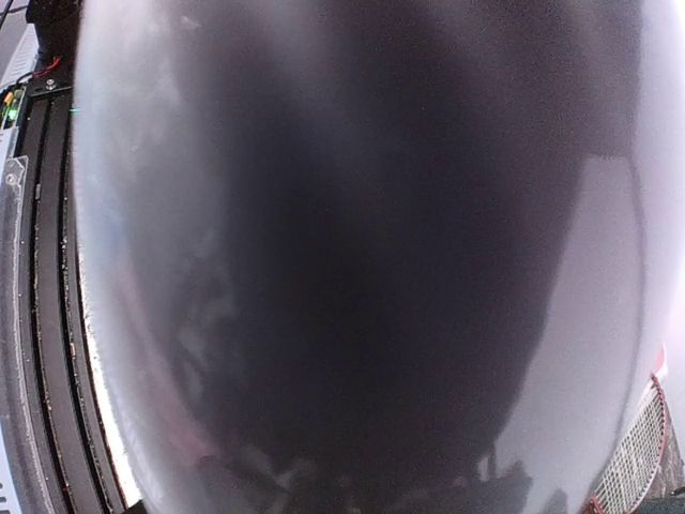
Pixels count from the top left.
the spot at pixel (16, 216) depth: 0.249 meters.
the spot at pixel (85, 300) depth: 0.248 meters.
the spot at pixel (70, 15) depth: 0.297 meters.
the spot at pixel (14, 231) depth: 0.243 meters.
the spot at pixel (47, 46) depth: 0.318 meters.
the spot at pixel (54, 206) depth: 0.270 meters.
